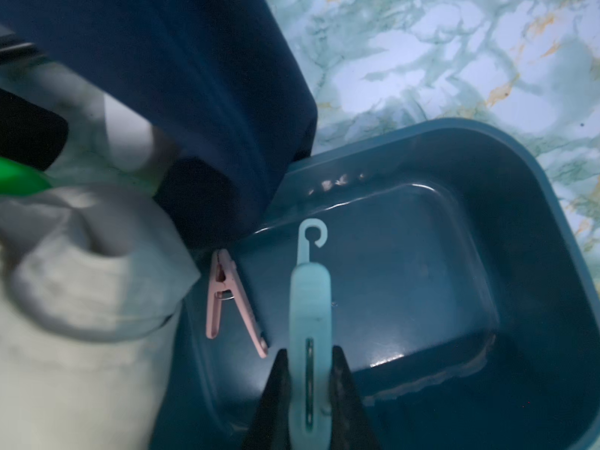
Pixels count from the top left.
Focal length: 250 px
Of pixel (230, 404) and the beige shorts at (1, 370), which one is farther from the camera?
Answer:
Pixel (230, 404).
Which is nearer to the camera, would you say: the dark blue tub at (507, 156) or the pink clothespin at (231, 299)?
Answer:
The dark blue tub.
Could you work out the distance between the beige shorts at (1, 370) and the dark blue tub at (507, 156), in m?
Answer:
0.230 m.
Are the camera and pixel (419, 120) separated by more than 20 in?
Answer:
No.
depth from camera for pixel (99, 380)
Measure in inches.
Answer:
3.3 in.
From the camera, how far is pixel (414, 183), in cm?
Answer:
20.1 cm.
